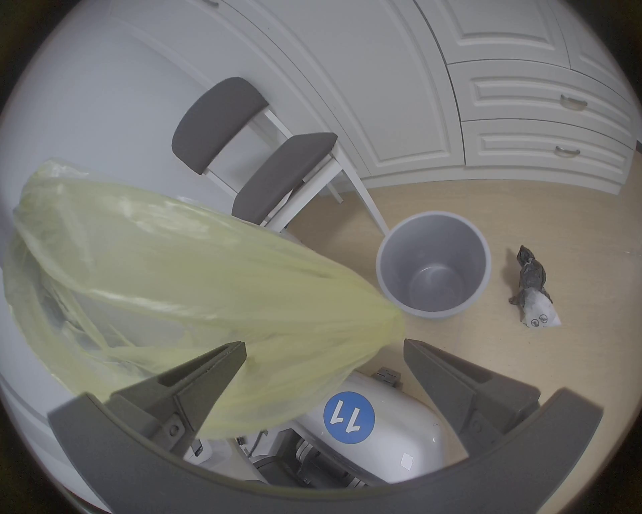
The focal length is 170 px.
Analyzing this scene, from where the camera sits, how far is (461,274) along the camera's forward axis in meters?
0.401

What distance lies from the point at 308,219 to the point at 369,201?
22.47 inches

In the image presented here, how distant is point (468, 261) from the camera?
32.9 cm

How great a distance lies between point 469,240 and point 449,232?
57mm

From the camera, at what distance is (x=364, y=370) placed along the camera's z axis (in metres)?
0.481

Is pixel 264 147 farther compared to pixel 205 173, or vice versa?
pixel 264 147

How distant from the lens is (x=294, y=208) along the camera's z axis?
1.442ft

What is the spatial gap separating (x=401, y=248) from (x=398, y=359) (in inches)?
12.82

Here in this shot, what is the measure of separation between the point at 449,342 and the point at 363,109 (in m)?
0.764

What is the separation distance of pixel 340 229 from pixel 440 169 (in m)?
0.513

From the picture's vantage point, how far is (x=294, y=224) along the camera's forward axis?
1118 mm

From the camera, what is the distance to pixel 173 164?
614mm

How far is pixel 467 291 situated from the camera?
0.347 meters

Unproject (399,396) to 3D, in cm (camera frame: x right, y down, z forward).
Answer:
(13.7, 24.2, 23.7)

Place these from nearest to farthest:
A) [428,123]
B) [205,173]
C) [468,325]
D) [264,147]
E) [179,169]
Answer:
[468,325], [428,123], [205,173], [179,169], [264,147]

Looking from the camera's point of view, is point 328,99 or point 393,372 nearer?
point 393,372

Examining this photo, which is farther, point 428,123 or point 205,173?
point 205,173

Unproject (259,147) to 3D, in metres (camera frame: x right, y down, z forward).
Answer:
(-0.379, -0.673, 0.925)

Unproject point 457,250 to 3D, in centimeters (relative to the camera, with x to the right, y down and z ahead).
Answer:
(34.1, -1.6, 36.6)

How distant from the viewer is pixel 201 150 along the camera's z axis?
0.504 m

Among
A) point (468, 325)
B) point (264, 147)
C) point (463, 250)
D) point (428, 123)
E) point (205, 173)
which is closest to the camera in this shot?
point (463, 250)

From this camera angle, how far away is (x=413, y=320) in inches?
18.63

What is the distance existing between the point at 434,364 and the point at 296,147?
0.561 m
